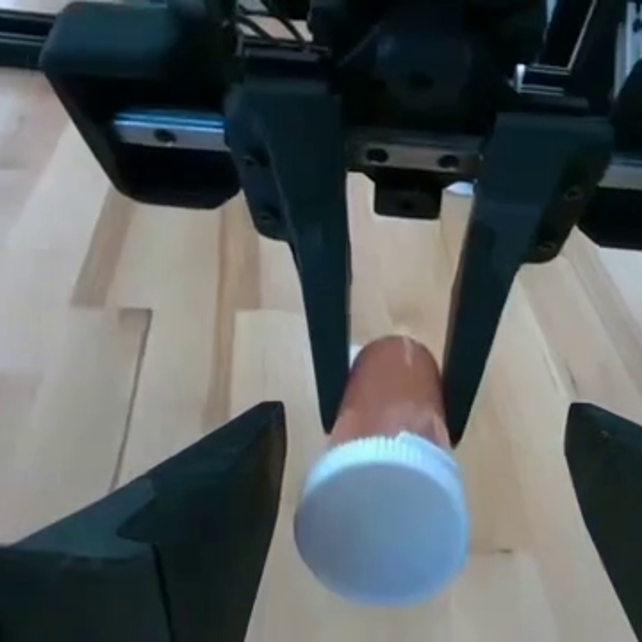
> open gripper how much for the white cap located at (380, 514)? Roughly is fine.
Roughly 25 mm.
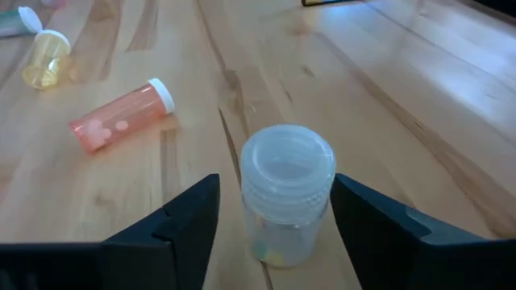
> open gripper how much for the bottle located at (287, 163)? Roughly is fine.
Roughly 32 mm.
